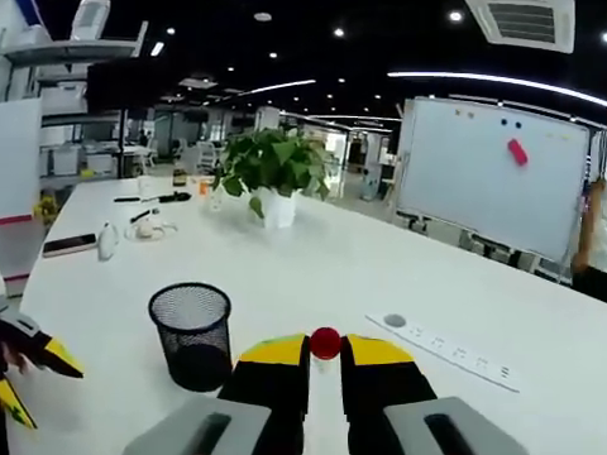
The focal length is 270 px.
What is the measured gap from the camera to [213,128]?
201.92 inches

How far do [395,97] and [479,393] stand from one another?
5.760 m

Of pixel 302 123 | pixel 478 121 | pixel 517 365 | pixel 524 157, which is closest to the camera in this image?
pixel 517 365

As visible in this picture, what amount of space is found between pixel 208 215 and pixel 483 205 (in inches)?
45.18

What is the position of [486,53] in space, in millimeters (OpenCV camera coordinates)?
(2252, -2163, 2204)

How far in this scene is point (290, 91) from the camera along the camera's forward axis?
516.2cm

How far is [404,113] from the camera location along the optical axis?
4.946 m

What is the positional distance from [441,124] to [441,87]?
3.939 m

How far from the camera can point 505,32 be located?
140.0cm

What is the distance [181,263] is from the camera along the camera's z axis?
21.03 inches

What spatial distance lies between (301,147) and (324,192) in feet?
0.536

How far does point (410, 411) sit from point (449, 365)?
35.5 centimetres

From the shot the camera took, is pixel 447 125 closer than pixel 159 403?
No

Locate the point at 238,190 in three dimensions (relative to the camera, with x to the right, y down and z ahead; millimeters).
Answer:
(-194, -110, 773)

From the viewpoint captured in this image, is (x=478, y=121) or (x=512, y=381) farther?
(x=478, y=121)

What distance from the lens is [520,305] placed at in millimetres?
471

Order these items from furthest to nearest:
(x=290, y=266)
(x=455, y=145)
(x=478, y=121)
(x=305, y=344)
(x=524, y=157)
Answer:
(x=455, y=145)
(x=478, y=121)
(x=524, y=157)
(x=290, y=266)
(x=305, y=344)

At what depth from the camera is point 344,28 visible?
268.7cm

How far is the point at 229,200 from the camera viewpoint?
1.177m

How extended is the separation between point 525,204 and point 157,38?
489.5 centimetres

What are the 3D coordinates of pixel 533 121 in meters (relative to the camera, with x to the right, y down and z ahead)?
(0.972, -0.444, 0.752)

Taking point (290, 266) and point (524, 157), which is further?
point (524, 157)

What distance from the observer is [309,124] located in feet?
16.979
